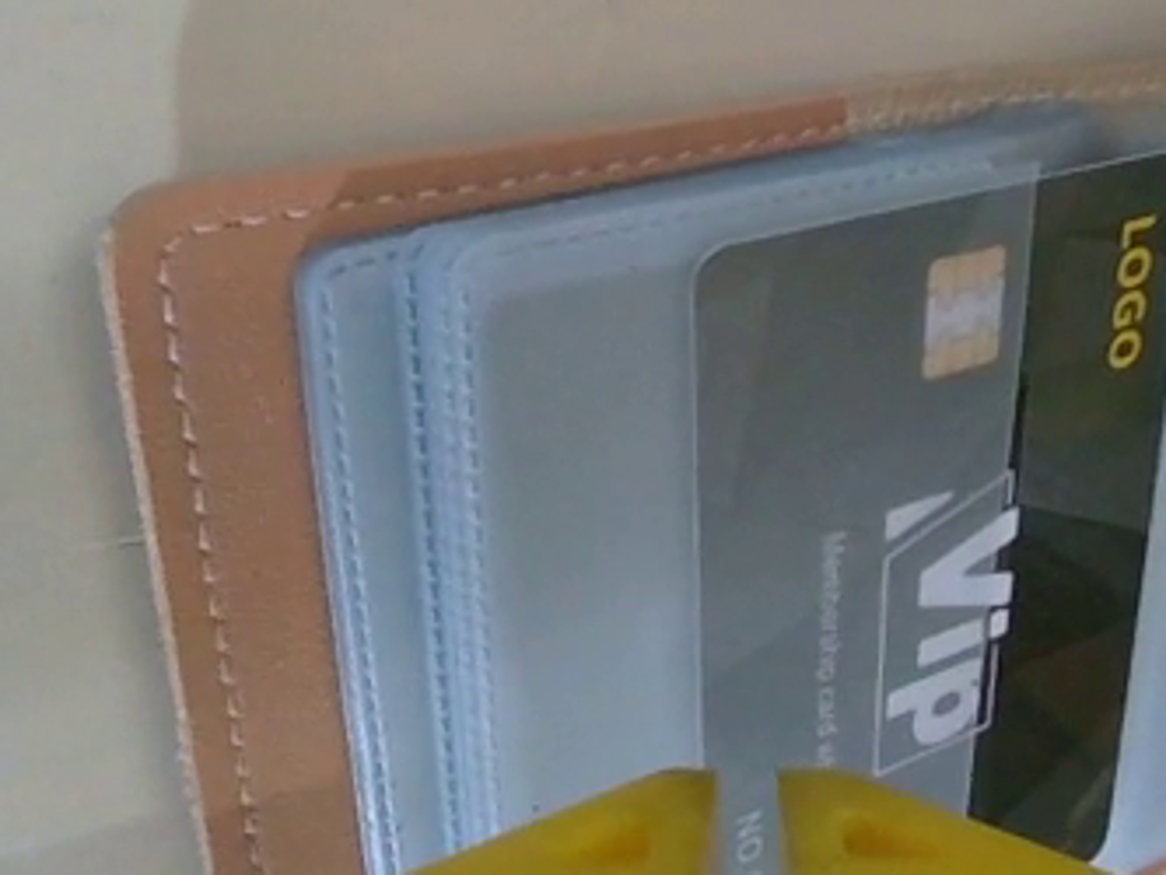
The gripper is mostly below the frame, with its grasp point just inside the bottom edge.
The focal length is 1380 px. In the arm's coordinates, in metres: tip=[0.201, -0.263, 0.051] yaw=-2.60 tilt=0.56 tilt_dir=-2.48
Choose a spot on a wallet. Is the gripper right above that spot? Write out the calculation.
Wallet: at (477, 414)
Going straight down, the gripper lands at: (585, 657)
Gap right in the picture ≈ -0.007 m
Gap up in the picture ≈ 0.024 m
Picture right, in the arm's axes = (cos(yaw), sin(yaw)) = (cos(-2.60), sin(-2.60)) = (-0.857, -0.516)
Picture up, in the arm's axes = (-sin(yaw), cos(yaw)) = (0.516, -0.857)
Move = gap right * picture right + gap up * picture up = -0.007 * (-0.857, -0.516) + 0.024 * (0.516, -0.857) = (0.018, -0.017) m
Target = tip + move = (0.201, -0.263) + (0.018, -0.017) = (0.219, -0.280) m
Length of the move = sqrt(0.018^2 + (-0.017)^2) = 0.025 m
Lined up (within 0.02 m)? 0.025 >= 0.02, so no
